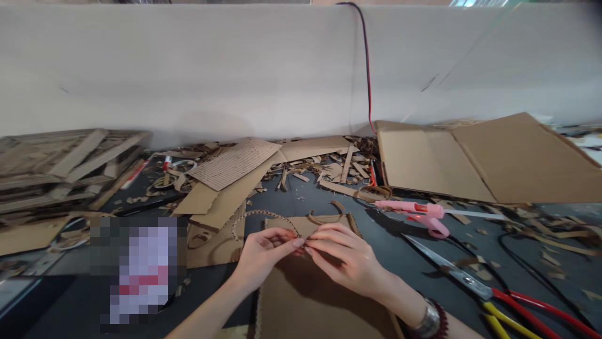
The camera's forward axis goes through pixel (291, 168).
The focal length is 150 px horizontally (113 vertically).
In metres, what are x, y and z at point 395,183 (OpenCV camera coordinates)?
(0.253, 0.047, 0.360)

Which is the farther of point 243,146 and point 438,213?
point 243,146

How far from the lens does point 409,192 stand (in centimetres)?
38.4

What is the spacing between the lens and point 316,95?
1.358ft

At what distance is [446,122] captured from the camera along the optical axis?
564 mm

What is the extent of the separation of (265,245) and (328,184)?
0.239 m

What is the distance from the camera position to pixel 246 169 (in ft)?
1.353

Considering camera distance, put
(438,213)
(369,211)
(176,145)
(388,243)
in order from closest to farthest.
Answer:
1. (438,213)
2. (388,243)
3. (369,211)
4. (176,145)

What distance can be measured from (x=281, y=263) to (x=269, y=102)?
1.613 ft

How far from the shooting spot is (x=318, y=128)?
0.537 metres

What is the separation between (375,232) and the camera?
0.982ft

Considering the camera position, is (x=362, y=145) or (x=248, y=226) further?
(x=362, y=145)

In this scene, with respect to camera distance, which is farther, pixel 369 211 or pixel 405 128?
pixel 405 128

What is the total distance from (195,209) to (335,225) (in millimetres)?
288

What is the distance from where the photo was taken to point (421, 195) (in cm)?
37.3

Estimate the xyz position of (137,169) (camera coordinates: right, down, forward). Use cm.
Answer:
(-48.1, 0.1, 46.6)

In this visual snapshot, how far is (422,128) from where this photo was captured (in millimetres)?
513

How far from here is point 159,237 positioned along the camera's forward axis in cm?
26.3

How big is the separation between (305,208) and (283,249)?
0.493 feet

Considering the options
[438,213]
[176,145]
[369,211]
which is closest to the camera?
[438,213]

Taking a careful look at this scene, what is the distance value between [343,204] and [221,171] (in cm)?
34.2

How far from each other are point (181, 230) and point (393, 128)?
2.182 feet

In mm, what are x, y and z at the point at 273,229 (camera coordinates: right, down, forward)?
(-28, 127, 235)
